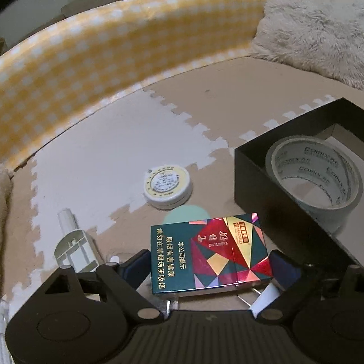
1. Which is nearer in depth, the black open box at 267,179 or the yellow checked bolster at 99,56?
black open box
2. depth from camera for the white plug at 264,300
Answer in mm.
133
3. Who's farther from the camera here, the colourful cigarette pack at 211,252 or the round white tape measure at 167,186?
round white tape measure
